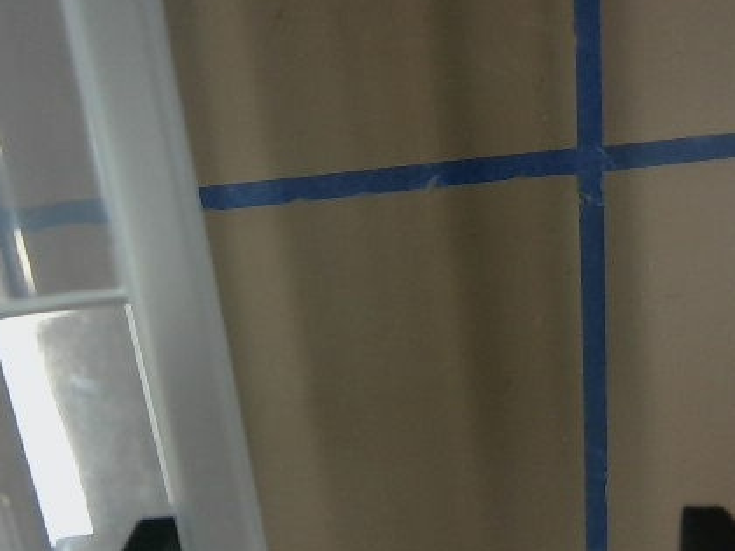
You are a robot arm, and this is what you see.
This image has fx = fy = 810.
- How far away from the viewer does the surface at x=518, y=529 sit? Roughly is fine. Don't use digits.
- fourteen inches
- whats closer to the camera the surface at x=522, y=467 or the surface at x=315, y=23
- the surface at x=315, y=23
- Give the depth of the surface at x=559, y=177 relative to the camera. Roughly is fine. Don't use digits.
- thirteen inches
